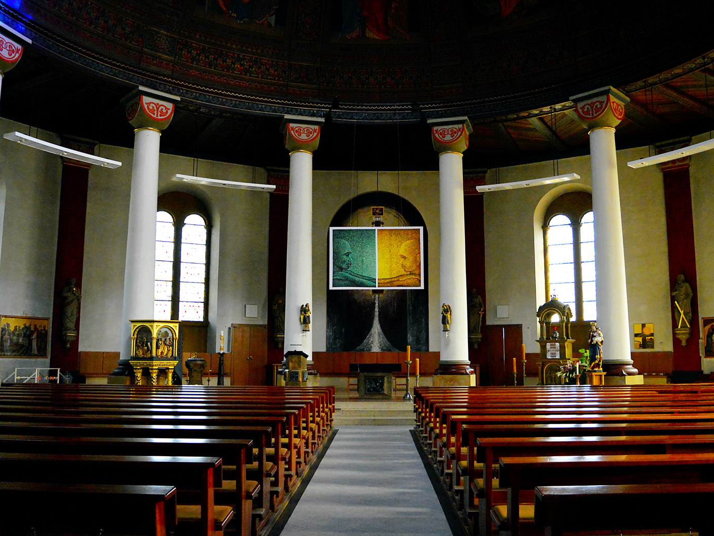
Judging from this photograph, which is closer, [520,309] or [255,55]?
[255,55]

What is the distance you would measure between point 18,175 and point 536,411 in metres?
14.8

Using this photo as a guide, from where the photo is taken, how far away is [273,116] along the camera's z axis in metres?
15.3

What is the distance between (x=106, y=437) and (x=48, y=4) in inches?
463

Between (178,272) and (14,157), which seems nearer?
(14,157)

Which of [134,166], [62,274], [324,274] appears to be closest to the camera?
[134,166]

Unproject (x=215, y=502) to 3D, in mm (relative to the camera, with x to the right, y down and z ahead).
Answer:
(-842, 1399, 3690)

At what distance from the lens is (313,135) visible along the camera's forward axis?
15.2 meters

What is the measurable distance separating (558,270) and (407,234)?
5.46 metres

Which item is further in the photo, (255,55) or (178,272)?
(178,272)

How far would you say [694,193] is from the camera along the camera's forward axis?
16411 mm

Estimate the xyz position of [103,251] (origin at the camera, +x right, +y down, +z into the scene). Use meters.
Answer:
(-7.03, -0.45, 17.26)

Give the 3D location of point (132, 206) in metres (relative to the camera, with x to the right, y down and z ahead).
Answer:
(-4.93, -1.35, 13.70)

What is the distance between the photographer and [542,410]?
16.9ft

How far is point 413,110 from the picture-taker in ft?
50.7

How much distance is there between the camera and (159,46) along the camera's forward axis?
14.3 metres

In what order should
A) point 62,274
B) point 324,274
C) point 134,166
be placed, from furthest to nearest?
point 324,274 > point 62,274 > point 134,166

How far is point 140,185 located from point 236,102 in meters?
3.15

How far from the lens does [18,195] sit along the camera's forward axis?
15552 mm

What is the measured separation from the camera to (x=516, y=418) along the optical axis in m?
4.39

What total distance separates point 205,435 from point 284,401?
10.1ft

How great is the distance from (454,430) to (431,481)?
38.9 inches

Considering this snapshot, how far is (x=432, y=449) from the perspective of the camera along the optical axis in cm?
723
